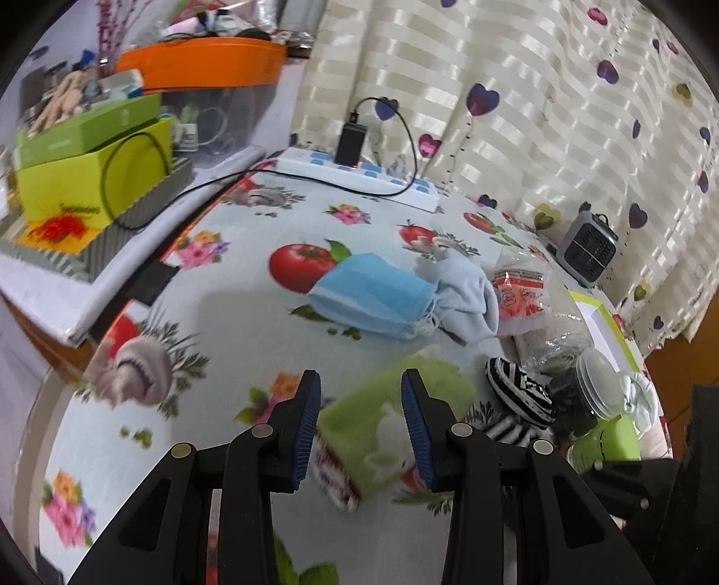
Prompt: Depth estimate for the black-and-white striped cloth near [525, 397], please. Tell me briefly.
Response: Close to 17.1 cm.

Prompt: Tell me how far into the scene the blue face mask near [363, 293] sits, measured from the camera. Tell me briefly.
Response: Somewhere near 20.5 cm.

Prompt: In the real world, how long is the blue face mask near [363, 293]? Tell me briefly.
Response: around 8.9 cm

